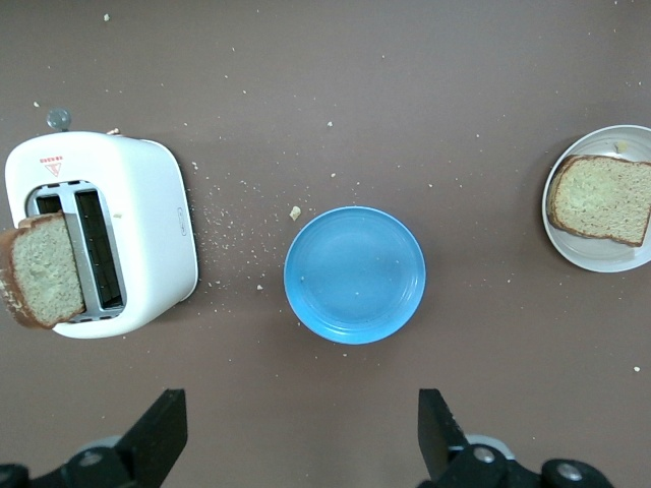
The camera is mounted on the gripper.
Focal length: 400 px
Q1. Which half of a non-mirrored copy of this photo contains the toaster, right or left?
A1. left

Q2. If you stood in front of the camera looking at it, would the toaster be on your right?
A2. yes

